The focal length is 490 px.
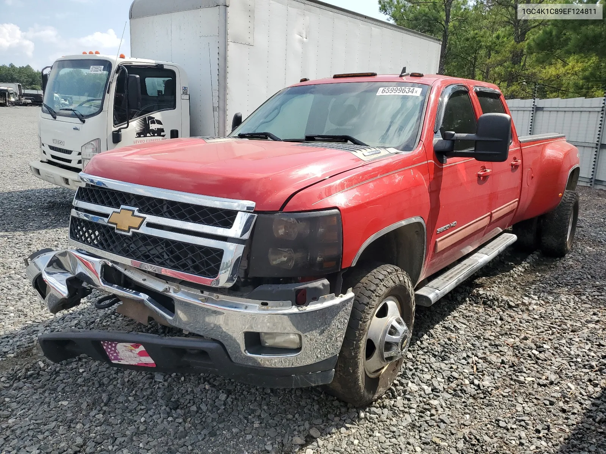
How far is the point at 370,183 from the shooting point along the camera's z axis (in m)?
2.75

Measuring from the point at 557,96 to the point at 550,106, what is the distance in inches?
441

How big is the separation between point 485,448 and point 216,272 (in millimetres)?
1777

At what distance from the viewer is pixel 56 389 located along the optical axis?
3.07m

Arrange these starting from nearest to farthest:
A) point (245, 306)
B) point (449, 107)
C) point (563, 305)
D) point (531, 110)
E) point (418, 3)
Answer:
1. point (245, 306)
2. point (449, 107)
3. point (563, 305)
4. point (531, 110)
5. point (418, 3)

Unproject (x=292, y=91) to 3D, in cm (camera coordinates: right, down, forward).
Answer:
(-9, -122, 441)

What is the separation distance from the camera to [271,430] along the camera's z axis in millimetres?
2771

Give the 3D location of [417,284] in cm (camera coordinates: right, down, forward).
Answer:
(89, 45, 379)

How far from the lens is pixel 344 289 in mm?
2719

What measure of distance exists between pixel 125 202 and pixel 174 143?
889 millimetres

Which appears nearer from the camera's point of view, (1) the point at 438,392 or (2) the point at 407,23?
(1) the point at 438,392

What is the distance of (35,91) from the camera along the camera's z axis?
181 feet

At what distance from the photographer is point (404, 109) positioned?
3604 mm

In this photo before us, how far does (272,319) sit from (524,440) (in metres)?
1.65

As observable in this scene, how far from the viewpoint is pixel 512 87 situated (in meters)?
25.6

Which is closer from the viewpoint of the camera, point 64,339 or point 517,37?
point 64,339

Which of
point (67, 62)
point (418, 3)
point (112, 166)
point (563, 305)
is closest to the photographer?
point (112, 166)

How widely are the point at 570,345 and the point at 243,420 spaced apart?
2667 mm

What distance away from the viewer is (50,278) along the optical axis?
2.95 metres

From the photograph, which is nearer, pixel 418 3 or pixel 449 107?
pixel 449 107

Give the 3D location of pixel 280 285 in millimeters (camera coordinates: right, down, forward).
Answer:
(-110, 280, 2348)

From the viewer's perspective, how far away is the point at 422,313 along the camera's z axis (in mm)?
4379

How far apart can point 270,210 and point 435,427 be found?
1.64 m
